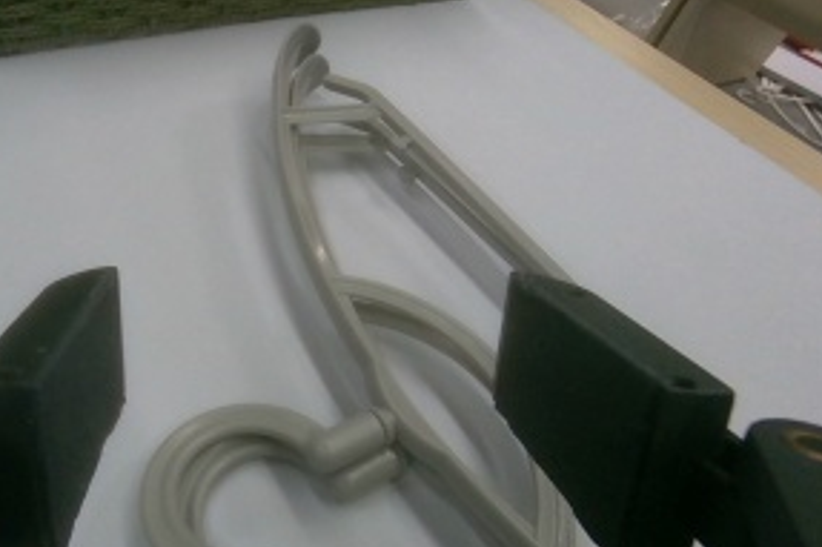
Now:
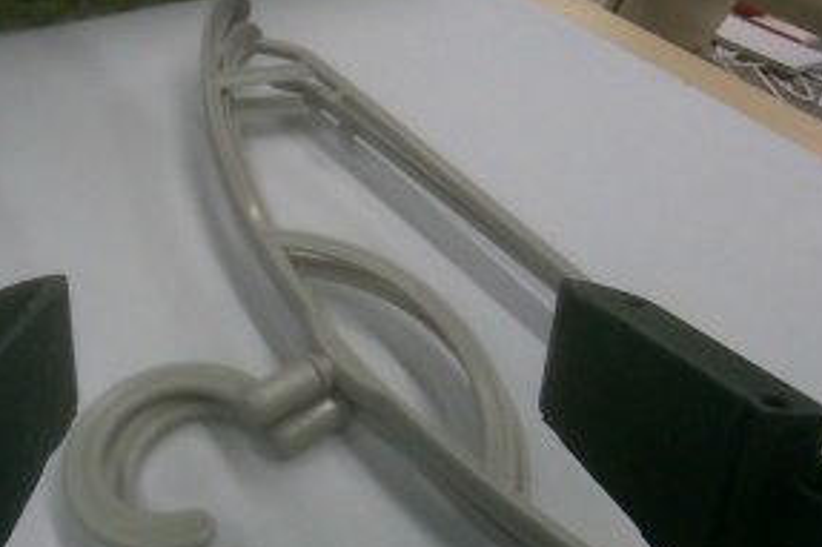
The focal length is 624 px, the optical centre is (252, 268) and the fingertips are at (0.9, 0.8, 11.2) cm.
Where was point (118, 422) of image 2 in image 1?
[190, 458]
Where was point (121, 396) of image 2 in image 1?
[193, 433]
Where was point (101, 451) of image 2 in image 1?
[176, 486]
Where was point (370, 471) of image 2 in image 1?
[422, 521]
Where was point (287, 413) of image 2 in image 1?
[351, 463]
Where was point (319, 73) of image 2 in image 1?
[386, 115]
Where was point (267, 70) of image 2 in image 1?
[338, 108]
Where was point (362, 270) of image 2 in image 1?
[423, 322]
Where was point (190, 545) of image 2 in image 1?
out of view
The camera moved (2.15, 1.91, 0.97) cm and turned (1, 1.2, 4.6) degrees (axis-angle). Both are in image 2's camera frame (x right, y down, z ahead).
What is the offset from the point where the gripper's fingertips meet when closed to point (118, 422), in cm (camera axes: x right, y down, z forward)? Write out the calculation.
Match in image 1: (190, 458)
Lens distortion: small
With the camera's turn undone = (190, 458) rotated by (-1, -1.2, -4.6) degrees = (192, 475)
Disparity in x = 192 - 118 = 74 px
Pixels from centre = 192 - 252 = -60 px
Depth = (focal length * move right - pixels from centre * move ahead) / disparity = (624 * 2.15 - (-60) * 0.97) / 74 = (1341.6 - (-58.2)) / 74 = 1399.8 / 74 = 18.9 cm
Right of the camera = (x - centre x) * depth / focal length = (118 - 252) * 18.9 / 624 = -4.1 cm
Down from the camera = (y - centre y) * depth / focal length = (422 - 268) * 18.9 / 624 = 4.7 cm
From the fingertips = (right, down, depth) - fingertips = (-4.1, 4.7, 18.9) - (0.9, 0.8, 11.2) = (-5.0, 3.9, 7.7) cm
Between the fingers? no
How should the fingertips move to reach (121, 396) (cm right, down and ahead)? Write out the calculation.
Match in image 1: (193, 433)
Lens distortion: small
With the camera's turn undone = (193, 433) rotated by (-1, -1.2, -4.6) degrees = (193, 450)
Disparity in x = 193 - 121 = 72 px
Pixels from centre = 193 - 252 = -59 px
Depth = (focal length * move right - pixels from centre * move ahead) / disparity = (624 * 2.15 - (-59) * 0.97) / 72 = (1341.6 - (-57.23)) / 72 = 1398.83 / 72 = 19.4 cm
Right of the camera = (x - centre x) * depth / focal length = (121 - 252) * 19.4 / 624 = -4.1 cm
Down from the camera = (y - centre y) * depth / focal length = (396 - 268) * 19.4 / 624 = 4.0 cm
From the fingertips = (right, down, depth) - fingertips = (-4.1, 4.0, 19.4) - (0.9, 0.8, 11.2) = (-5.0, 3.2, 8.2) cm
Between the fingers? no
